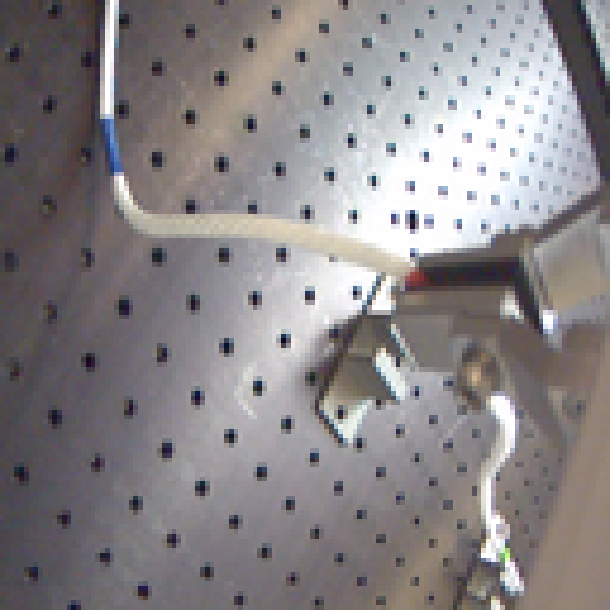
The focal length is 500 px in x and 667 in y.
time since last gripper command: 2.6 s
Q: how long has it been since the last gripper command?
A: it has been 2.6 seconds since the last gripper command.
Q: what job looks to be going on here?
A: it looks like cables are being handled or routed near a metal board full of holes.
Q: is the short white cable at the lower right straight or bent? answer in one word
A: bent
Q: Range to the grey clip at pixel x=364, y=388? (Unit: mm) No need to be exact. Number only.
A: 299
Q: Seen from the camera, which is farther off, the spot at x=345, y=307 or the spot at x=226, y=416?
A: spot at x=345, y=307
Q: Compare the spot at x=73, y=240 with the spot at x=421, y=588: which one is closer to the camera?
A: spot at x=73, y=240
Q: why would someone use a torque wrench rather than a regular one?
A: a torque wrench lets you tighten a bolt to a set torque so it isn't too loose or too tight.
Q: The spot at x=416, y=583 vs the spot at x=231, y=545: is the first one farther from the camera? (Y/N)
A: Y
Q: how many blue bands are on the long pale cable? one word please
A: one
